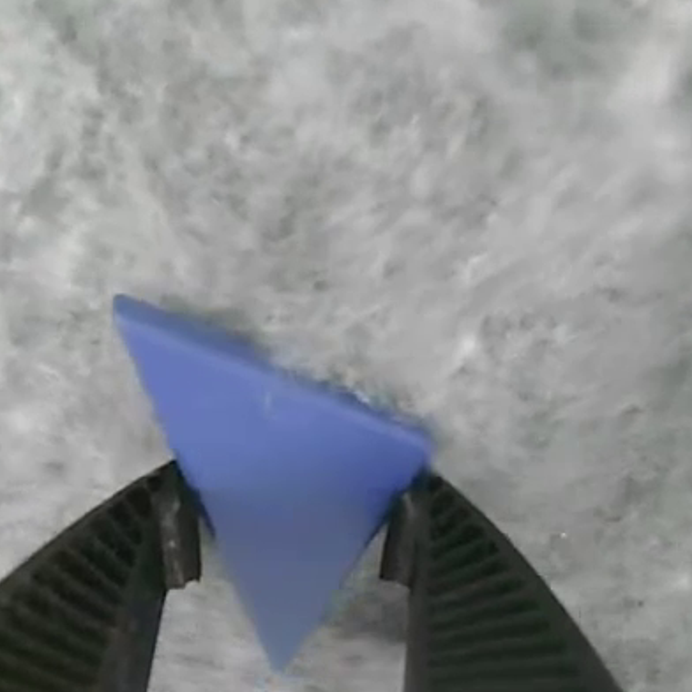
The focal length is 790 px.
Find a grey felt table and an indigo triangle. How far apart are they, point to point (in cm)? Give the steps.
Grey felt table: pixel (537, 136), depth ≈ 9.6 cm
Indigo triangle: pixel (272, 443), depth ≈ 11.0 cm
Gap in the image plane ≈ 5.0 cm
Depth gap = 11.0 - 9.6 = 1.4 cm
Straight-line distance = √(gap in the image plane² + depth gap²) = √(5.0² + 1.4²) = 5.2 cm
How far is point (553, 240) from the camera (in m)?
0.102
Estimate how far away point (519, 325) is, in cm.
10.8
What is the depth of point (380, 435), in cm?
11.0
